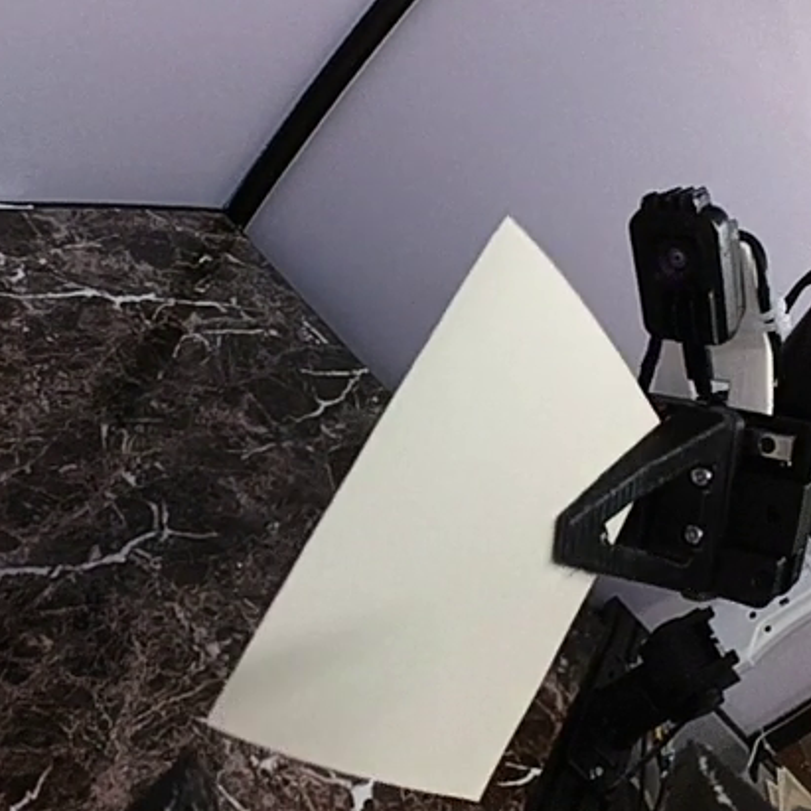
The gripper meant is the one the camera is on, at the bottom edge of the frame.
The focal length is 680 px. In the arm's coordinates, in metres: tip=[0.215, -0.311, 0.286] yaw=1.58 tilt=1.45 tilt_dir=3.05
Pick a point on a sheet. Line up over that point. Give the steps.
Sheet: at (395, 662)
Where the gripper would land: below the image
Error right in the image ~ 0.014 m
Error up in the image ~ 0.054 m
Image right, in the arm's axes = (cos(yaw), sin(yaw)) = (cos(1.58), sin(1.58)) = (-0.009, 1.000)
Image up, in the arm's axes = (-sin(yaw), cos(yaw)) = (-1.000, -0.009)
Move = error right * image right + error up * image up = 0.014 * (-0.009, 1.000) + 0.054 * (-1.000, -0.009) = (-0.054, 0.014) m
New position = tip + move = (0.215, -0.311) + (-0.054, 0.014) = (0.161, -0.297) m
Length of the move = sqrt((-0.054)**2 + 0.014**2) = 0.056 m
Already lined up (within 0.02 m)? 0.056 >= 0.02, so no
